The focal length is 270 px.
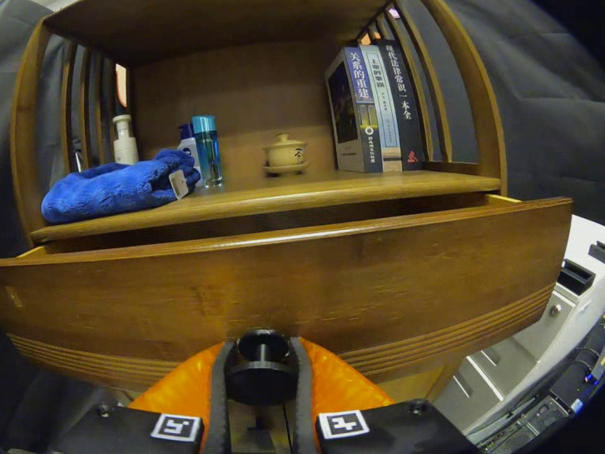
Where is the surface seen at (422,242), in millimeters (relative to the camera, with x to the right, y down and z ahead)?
(66, 9, 140)

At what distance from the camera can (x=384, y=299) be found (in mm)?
146

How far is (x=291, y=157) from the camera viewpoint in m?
0.507

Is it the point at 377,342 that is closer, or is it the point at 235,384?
the point at 235,384

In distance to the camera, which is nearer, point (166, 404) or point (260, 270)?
point (166, 404)

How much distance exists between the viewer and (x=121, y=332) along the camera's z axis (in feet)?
0.430

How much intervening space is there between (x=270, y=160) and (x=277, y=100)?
0.185 metres

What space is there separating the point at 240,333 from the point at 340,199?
0.158 meters

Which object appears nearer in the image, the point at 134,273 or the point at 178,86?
the point at 134,273

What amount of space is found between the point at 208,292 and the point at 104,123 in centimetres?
49.4

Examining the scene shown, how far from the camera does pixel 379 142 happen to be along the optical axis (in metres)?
0.406

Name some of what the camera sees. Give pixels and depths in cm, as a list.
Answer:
- brown wooden drawer (271, 293): 13.5 cm

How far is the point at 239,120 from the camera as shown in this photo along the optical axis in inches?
22.05

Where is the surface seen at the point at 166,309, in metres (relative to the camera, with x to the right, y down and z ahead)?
(-0.074, 0.052, 0.130)

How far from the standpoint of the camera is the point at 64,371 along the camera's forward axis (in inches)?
5.16

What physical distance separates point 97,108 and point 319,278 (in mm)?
526

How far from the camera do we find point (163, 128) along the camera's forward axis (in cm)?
54.0

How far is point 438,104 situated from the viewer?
338 millimetres
